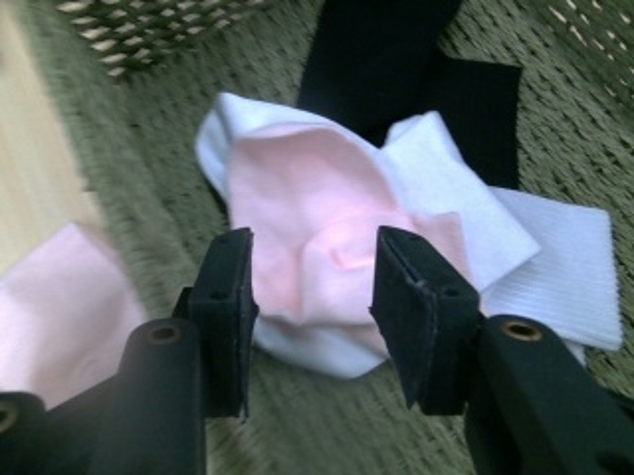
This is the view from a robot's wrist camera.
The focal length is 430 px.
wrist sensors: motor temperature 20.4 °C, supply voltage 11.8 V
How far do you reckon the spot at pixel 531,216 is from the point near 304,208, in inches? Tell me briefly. Around 4.4 inches, point to point.
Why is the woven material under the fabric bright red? It isn't red; it's green.
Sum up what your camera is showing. A dark two-fingered gripper is positioned over soft pink, white and black fabric pieces on a green woven surface.
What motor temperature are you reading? 20.4 °C
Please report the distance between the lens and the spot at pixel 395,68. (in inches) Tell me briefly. Somewhere near 9.1 inches.
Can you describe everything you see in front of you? My two dark gripper fingers are open over a green woven container holding crumpled pink, white and black fabric pieces. Another piece of pale pink fabric is at the left edge, near a light wood-coloured surface.
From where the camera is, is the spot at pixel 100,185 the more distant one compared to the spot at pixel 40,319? No
